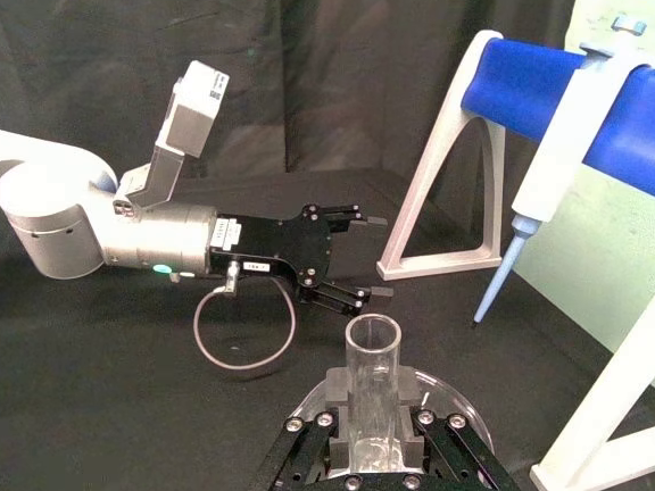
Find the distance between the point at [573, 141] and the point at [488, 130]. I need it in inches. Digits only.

7.4

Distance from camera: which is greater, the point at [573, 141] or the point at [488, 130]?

point at [488, 130]

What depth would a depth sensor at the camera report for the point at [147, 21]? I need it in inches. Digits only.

24.7

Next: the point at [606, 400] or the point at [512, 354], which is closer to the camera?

point at [606, 400]

